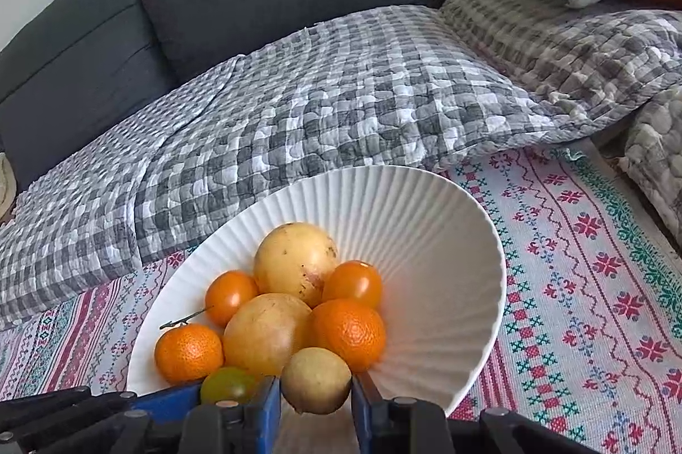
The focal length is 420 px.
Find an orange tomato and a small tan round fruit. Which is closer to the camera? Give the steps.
Orange tomato: at (234, 288), depth ~ 23.6 cm
Small tan round fruit: at (316, 379), depth ~ 13.5 cm
Depths: 13.5 < 23.6
Answer: small tan round fruit
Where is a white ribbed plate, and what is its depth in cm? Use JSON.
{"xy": [435, 248], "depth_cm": 20.6}
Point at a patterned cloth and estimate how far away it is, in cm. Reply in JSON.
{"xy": [610, 349], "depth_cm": 15.3}
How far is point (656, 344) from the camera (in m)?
0.143
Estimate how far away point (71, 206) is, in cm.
43.8
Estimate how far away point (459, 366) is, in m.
0.146
